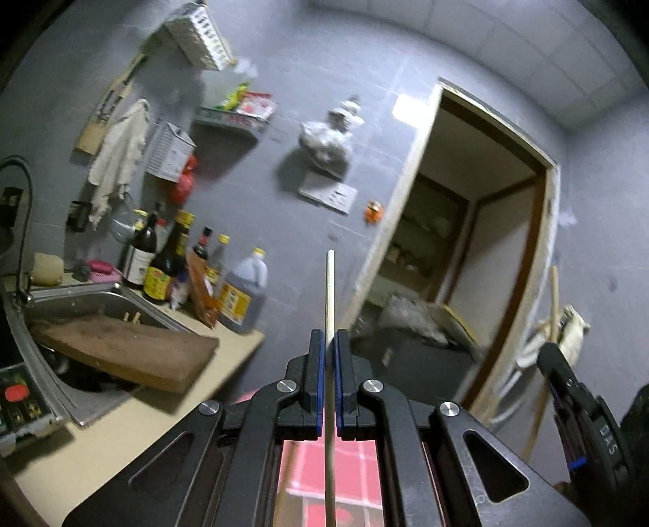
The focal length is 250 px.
Point to a wooden cutting board, then give the depth in centimeters. Write null for anything that's not in the picture.

(122, 353), 28 centimetres

Where in the image do you see an open doorway, and how far from the camera (in centimeters)? Write null for anything that's not in the picture.

(467, 264), 178 centimetres

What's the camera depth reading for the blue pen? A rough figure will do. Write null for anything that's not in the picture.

null

Please estimate how far the surface at (204, 216) lies from the surface at (439, 241). A rough figure will do.

194 centimetres.

Give the pixel coordinates of the pink checked tablecloth. Write null for anything that's not in the picture.

(355, 468)

